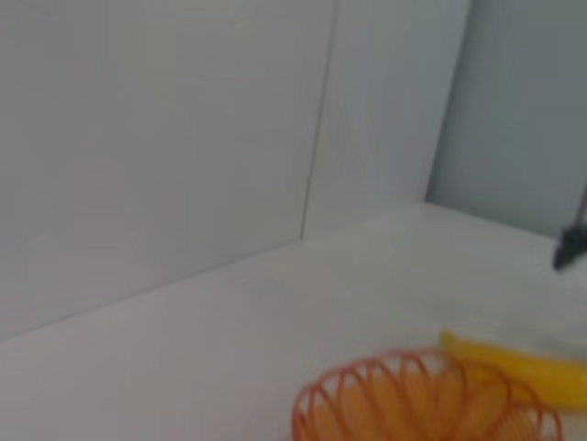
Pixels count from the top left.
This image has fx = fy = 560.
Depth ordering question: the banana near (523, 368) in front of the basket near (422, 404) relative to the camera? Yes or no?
no
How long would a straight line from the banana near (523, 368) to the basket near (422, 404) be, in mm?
110
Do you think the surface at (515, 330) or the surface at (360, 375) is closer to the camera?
surface at (360, 375)
